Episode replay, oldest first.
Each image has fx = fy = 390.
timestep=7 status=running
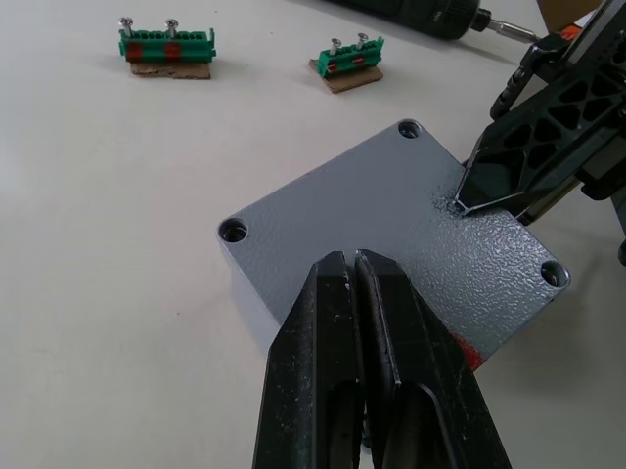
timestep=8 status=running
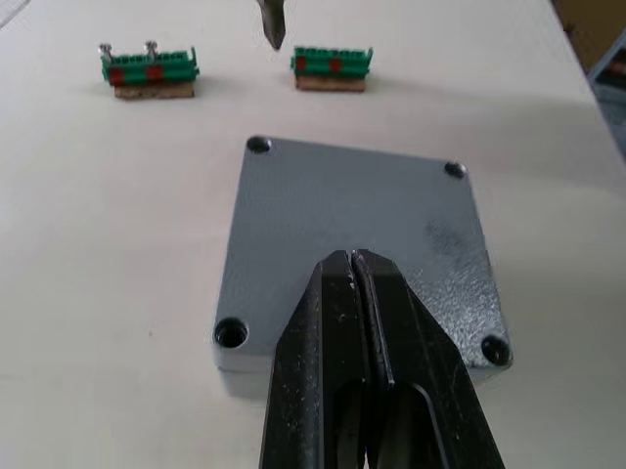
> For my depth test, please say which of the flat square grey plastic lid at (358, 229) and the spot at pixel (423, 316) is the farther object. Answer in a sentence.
Of the flat square grey plastic lid at (358, 229) and the spot at pixel (423, 316), the one sitting further away is the flat square grey plastic lid at (358, 229).
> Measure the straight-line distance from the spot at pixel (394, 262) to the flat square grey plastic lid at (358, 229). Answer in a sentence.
A straight line from the spot at pixel (394, 262) to the flat square grey plastic lid at (358, 229) would be 0.6 inches long.
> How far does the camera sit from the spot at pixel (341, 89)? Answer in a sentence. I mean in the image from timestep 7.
Measured from the camera, the spot at pixel (341, 89) is 9.3 inches away.
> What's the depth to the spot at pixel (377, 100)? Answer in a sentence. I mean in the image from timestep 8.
Along the camera's viewing axis, the spot at pixel (377, 100) is 9.4 inches out.
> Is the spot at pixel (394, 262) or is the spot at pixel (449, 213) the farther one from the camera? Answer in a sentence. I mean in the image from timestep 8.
Of the spot at pixel (394, 262) and the spot at pixel (449, 213), the more distant from the viewpoint is the spot at pixel (449, 213).
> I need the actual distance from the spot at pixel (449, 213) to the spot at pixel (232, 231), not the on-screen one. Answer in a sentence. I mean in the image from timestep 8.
The estimated distance from the spot at pixel (232, 231) to the spot at pixel (449, 213) is 2.6 inches.
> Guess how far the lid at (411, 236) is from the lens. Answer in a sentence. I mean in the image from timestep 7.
The lid at (411, 236) has a depth from the camera of 4.5 inches.
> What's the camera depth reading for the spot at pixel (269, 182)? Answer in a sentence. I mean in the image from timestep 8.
The photo places the spot at pixel (269, 182) at a depth of 4.8 inches.
